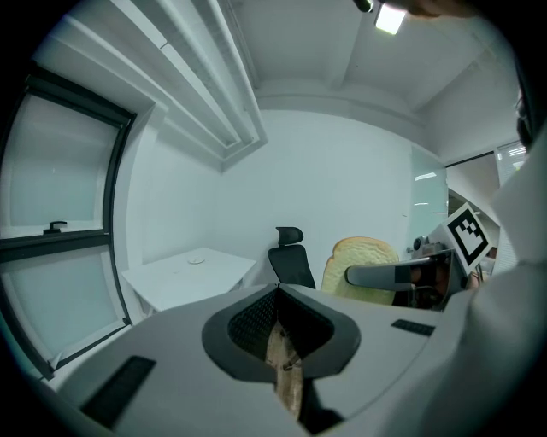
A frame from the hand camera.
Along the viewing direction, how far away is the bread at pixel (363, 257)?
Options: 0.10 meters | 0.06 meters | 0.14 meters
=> 0.14 meters
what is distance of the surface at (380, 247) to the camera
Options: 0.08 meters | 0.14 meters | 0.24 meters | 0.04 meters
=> 0.14 meters
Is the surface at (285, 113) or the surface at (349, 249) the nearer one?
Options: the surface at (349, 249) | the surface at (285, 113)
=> the surface at (349, 249)
